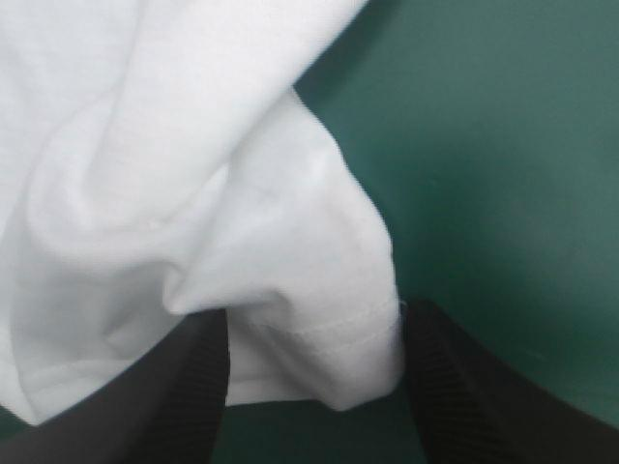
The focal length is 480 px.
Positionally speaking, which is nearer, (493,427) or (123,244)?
(493,427)

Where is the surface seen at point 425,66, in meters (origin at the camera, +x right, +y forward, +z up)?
(0.027, 0.110, 0.033)

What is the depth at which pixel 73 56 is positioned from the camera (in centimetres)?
13.3

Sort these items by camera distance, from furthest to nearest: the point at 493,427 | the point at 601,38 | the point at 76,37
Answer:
the point at 76,37 > the point at 601,38 > the point at 493,427

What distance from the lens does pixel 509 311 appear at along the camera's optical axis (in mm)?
113

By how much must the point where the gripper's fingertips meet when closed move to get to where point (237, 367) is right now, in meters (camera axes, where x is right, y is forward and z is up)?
(-0.022, 0.013, -0.013)

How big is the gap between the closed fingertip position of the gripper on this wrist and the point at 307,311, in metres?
0.008

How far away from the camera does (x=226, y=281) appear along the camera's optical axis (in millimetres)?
118

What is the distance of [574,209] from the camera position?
0.349 ft

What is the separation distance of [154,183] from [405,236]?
0.063m

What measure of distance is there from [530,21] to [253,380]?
0.113 meters

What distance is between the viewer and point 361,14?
0.114 m

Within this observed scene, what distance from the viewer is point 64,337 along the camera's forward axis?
0.138 meters

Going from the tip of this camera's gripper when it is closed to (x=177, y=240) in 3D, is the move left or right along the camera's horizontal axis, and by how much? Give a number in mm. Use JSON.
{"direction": "left", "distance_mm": 35}

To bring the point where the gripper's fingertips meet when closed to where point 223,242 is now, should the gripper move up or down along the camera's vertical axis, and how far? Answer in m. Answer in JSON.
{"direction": "up", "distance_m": 0.024}

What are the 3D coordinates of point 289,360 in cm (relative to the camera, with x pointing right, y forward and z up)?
(-0.5, 13.1, -4.2)

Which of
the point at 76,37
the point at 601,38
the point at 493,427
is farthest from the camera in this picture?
the point at 76,37

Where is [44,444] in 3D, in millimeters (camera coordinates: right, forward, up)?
(-35, 63, -31)

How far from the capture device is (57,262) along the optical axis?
123 millimetres

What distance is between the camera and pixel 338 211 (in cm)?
11.7

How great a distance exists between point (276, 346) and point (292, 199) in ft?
0.140

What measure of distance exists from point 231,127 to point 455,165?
5.4cm

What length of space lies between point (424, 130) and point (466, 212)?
0.071ft

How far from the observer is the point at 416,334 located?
0.109m

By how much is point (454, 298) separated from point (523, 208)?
0.026 m

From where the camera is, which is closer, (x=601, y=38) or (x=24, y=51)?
(x=601, y=38)

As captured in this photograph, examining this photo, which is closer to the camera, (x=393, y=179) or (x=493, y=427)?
(x=493, y=427)
